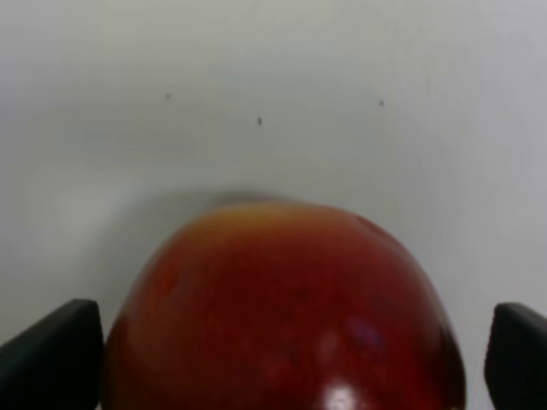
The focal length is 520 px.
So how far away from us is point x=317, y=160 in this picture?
13.7 centimeters
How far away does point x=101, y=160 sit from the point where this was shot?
13.7 centimeters
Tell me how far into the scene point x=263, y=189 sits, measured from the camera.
14.0 centimeters
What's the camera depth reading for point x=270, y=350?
8.1 centimeters
